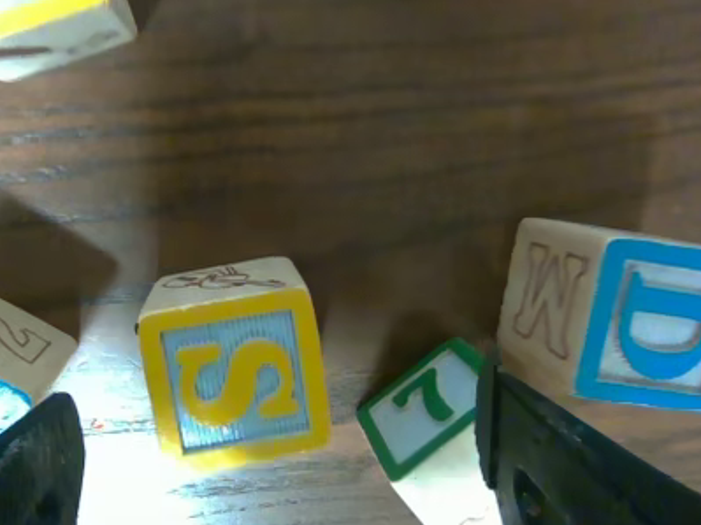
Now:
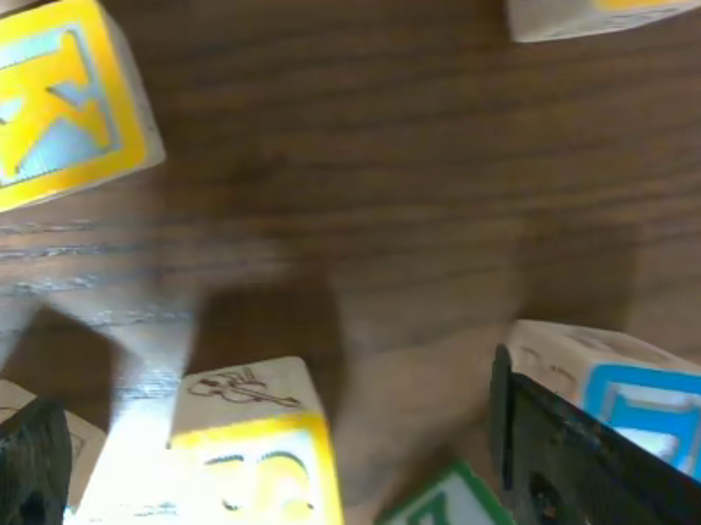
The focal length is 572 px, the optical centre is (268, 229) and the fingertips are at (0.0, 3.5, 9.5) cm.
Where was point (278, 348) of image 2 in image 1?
[262, 247]
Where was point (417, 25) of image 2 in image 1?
out of view
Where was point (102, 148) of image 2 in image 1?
out of view
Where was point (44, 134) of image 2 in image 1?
out of view
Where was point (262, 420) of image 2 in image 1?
[240, 299]
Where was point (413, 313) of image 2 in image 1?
[409, 209]
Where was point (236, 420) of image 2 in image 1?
[210, 300]
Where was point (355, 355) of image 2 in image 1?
[347, 255]
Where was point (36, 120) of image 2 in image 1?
out of view
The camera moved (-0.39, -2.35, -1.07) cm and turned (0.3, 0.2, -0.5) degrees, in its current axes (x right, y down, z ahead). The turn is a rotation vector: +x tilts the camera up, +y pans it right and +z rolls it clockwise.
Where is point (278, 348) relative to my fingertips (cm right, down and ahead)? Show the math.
Match in image 1: (262, 247)
Lens distortion: small
Without the rotation = (262, 247) rotated by (-0.3, -0.2, 0.5) degrees = (260, 250)
Disparity in y = 250 - 348 = -98 px
Pixels from centre = 250 - 229 = 21 px
Depth = (focal length × move down - pixels from centre × move ahead) / disparity = (572 × (-2.35) - 21 × (-1.07)) / (-98) = (-1344.2 - (-22.47)) / (-98) = -1321.73 / (-98) = 13.5 cm
Right of the camera = (x - centre x) × depth / focal length = (278 - 268) × 13.5 / 572 = 0.2 cm
Down from the camera = (y - centre y) × depth / focal length = (348 - 229) × 13.5 / 572 = 2.8 cm
From the fingertips = (right, down, depth) - fingertips = (0.2, 2.8, 13.5) - (0.0, 3.5, 9.5) = (0.2, -0.7, 4.0) cm
Would closing now pinch that exact spot? no
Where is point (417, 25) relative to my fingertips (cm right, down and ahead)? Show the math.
Match in image 1: out of view, so can't triangulate
Depth by eye ≈ 12.9 cm
Right of the camera = (x - centre x) × depth / focal length = (417 - 268) × 12.9 / 572 = 3.4 cm
Down from the camera = (y - centre y) × depth / focal length = (25 - 229) × 12.9 / 572 = -4.6 cm
From the fingertips = (right, down, depth) - fingertips = (3.4, -4.6, 12.9) - (0.0, 3.5, 9.5) = (3.4, -8.1, 3.4) cm
Would closing now pinch that exact spot? no
